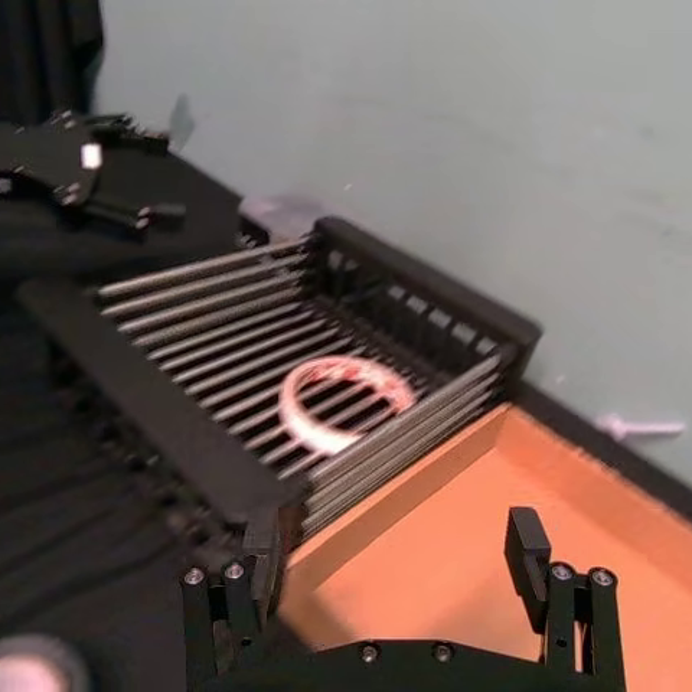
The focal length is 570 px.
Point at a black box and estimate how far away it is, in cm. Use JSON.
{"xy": [126, 375], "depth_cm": 27.7}
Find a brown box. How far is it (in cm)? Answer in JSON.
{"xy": [459, 564], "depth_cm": 32.7}
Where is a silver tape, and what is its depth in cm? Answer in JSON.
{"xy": [10, 666], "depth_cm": 22.1}
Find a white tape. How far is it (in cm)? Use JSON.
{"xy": [296, 407], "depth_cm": 37.4}
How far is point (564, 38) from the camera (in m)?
0.416
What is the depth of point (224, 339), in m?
0.453
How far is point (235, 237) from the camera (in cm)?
64.1
